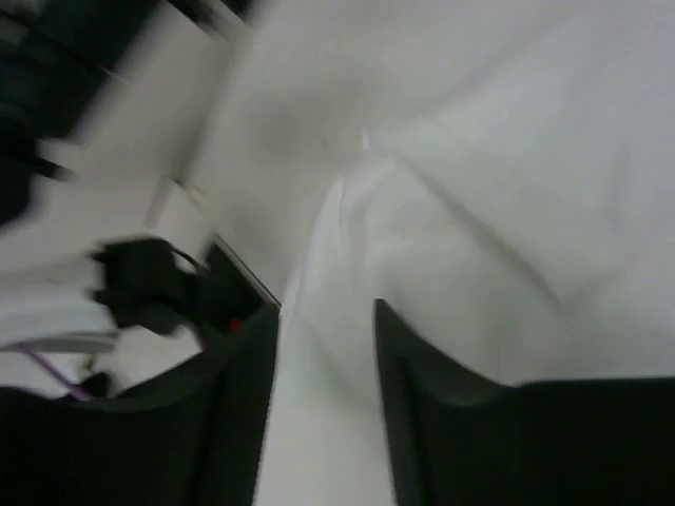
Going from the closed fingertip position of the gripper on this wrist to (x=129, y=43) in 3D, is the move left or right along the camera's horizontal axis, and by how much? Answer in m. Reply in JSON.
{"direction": "left", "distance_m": 0.114}

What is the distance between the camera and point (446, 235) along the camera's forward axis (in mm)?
313

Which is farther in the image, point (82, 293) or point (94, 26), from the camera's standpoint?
point (82, 293)

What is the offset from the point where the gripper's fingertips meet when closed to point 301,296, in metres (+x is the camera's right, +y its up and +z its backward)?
(-0.033, -0.020, -0.262)

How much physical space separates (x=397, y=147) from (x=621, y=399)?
1.139ft

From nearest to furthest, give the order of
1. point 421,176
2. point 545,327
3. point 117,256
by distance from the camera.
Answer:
point 545,327 < point 421,176 < point 117,256

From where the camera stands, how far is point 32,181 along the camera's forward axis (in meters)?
0.251

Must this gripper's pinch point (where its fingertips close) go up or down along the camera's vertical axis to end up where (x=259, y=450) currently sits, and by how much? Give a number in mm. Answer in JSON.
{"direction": "down", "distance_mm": 32}

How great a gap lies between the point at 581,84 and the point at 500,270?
130 millimetres

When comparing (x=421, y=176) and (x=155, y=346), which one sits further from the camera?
(x=155, y=346)

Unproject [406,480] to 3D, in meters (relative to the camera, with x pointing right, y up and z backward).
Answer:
(0.013, -0.042, -0.077)

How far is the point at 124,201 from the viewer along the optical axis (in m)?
0.668

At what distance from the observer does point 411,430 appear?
67 mm

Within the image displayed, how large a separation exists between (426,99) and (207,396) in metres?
0.333

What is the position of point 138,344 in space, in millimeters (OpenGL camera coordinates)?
(-303, -132, -623)

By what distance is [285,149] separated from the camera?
0.476m

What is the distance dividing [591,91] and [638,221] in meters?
0.091

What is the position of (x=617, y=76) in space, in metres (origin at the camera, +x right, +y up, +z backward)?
(0.171, 0.111, -0.251)

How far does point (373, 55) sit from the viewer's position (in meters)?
0.403

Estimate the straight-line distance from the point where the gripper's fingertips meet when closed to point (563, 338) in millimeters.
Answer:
172

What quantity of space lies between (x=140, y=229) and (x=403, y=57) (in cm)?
53.5

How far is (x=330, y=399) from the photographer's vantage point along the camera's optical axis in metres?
0.354

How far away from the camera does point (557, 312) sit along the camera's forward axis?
0.251m

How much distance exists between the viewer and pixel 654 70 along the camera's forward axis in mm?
238

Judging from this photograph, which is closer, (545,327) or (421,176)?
(545,327)

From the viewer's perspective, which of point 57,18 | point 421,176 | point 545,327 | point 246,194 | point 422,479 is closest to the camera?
point 422,479

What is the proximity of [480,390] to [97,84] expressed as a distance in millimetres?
262
